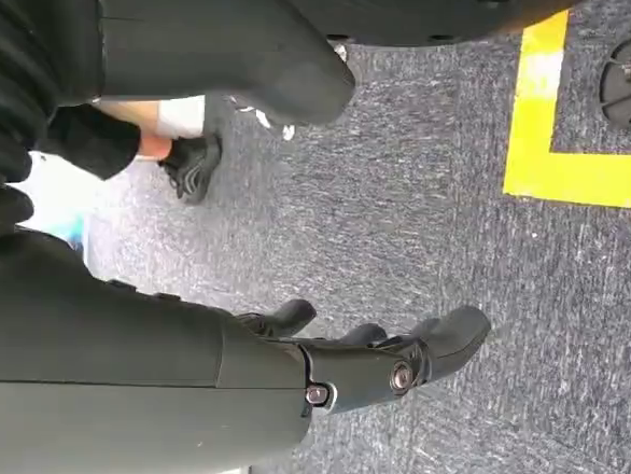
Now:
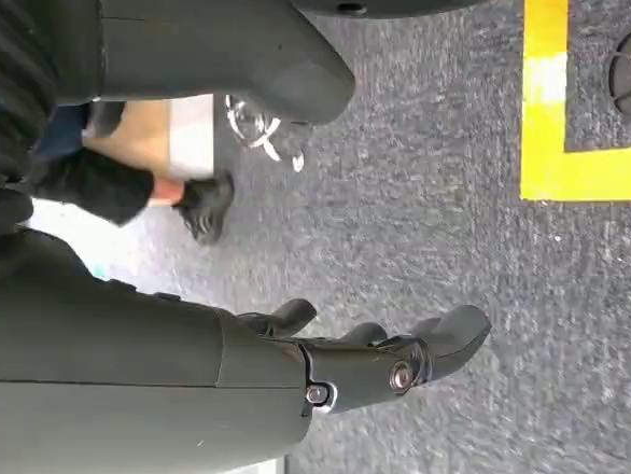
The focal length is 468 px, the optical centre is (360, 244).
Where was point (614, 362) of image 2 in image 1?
[573, 358]
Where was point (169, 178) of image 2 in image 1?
[157, 134]
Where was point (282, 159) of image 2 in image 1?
[273, 127]
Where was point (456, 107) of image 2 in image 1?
[450, 94]
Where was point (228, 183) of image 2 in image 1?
[217, 144]
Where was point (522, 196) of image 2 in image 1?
[505, 190]
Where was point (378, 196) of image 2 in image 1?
[365, 174]
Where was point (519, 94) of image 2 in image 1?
[512, 88]
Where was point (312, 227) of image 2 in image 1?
[298, 198]
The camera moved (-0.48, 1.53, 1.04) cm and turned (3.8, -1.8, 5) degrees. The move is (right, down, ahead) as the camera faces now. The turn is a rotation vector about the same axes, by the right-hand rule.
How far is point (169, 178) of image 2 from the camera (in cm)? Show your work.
In image 1: (157, 134)
Lens distortion: small
With the camera's turn undone = (157, 134) rotated by (-3.8, 1.8, -5) degrees = (169, 184)
Shift in y = 184 - 178 = 6 px, too small to triangulate
Estimated depth: about 136.0 cm
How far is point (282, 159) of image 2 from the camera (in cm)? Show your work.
In image 1: (273, 127)
Lens distortion: small
With the camera's turn undone = (273, 127) rotated by (-3.8, 1.8, -5) degrees = (281, 167)
Shift in y = 167 - 159 = 8 px, too small to triangulate
Estimated depth: about 102.3 cm
